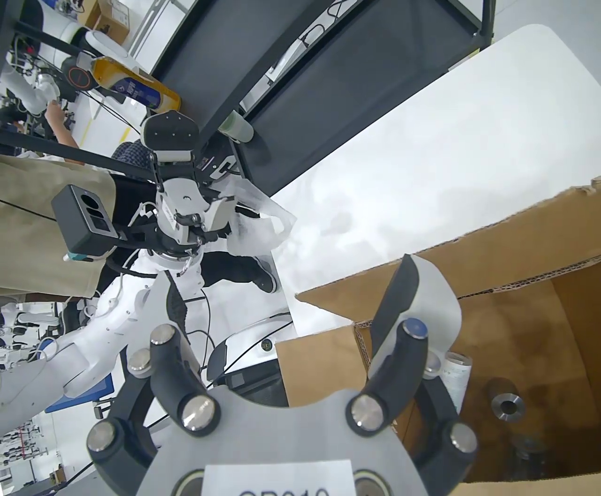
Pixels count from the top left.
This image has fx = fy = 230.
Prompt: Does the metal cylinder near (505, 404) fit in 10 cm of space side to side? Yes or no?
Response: Yes.

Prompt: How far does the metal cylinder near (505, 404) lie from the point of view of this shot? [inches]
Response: 11.2 in from the camera.

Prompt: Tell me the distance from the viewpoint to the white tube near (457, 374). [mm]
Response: Estimated at 304 mm.

